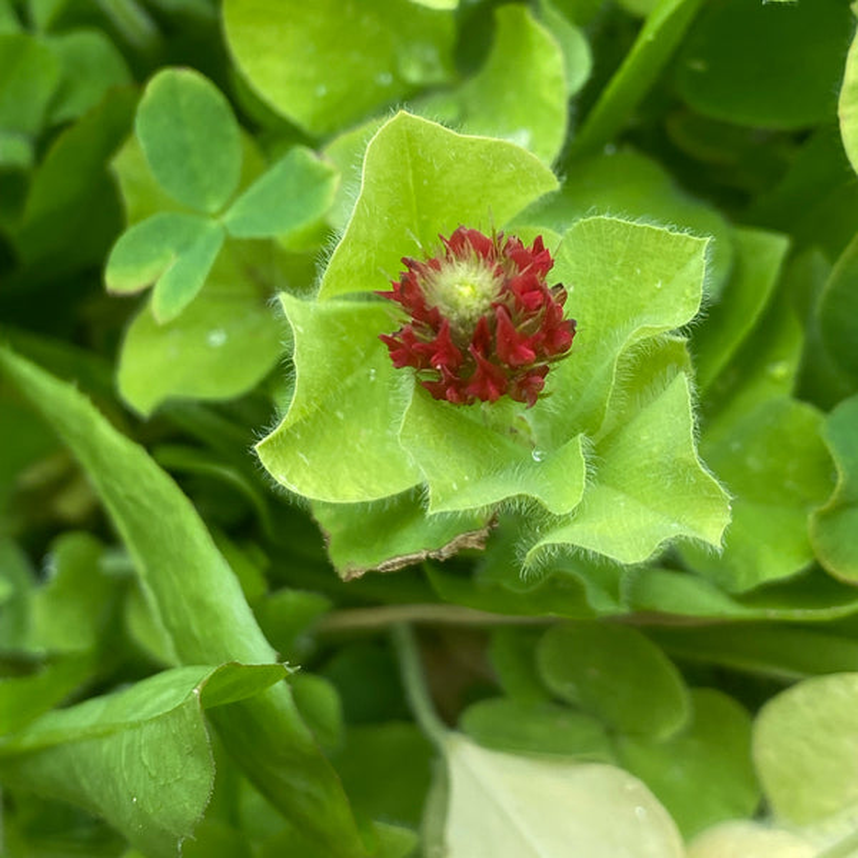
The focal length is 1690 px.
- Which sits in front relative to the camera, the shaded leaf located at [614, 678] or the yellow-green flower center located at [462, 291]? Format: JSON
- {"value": "yellow-green flower center"}
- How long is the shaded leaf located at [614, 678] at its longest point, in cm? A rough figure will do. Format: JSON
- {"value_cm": 2}
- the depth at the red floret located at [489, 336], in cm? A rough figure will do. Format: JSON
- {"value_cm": 15}
